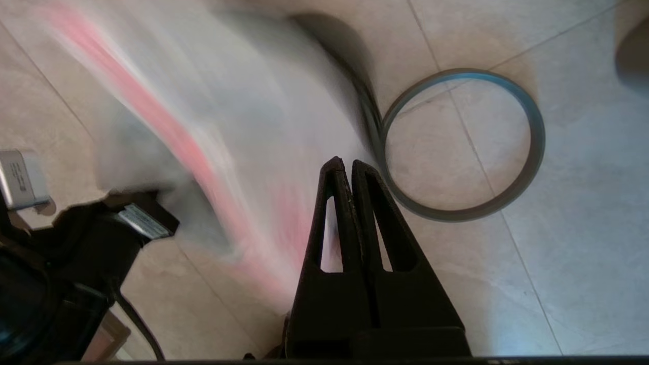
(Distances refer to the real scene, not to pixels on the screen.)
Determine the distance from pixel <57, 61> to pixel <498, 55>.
The segment joining pixel <57, 61> and pixel <498, 55> has a length of 0.734 meters.
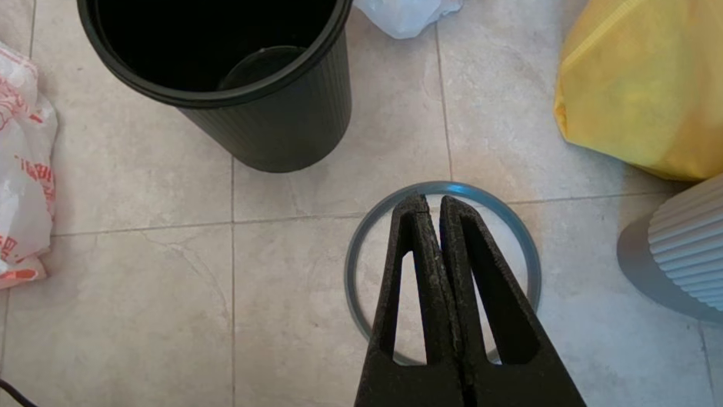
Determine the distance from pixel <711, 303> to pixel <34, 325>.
The segment joining pixel <711, 303> and pixel <34, 325> has a length of 0.847 meters.
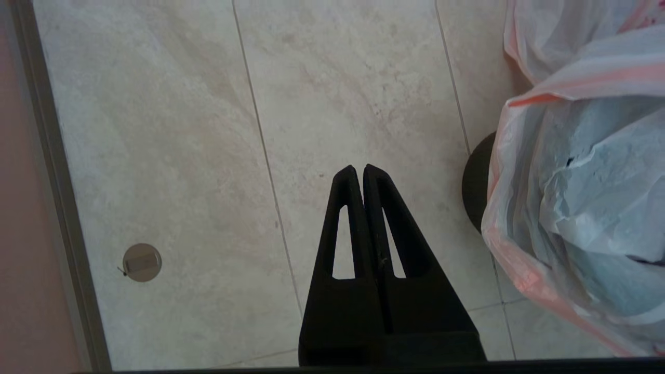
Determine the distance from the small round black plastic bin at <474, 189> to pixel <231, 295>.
The segment joining the small round black plastic bin at <474, 189> and pixel <231, 295> has a length of 0.400 meters.
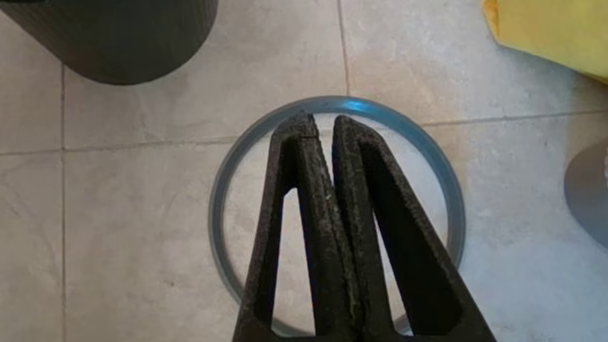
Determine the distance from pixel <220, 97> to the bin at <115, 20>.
The segment joining pixel <220, 97> and the bin at <115, 20> has a length of 0.193 meters.
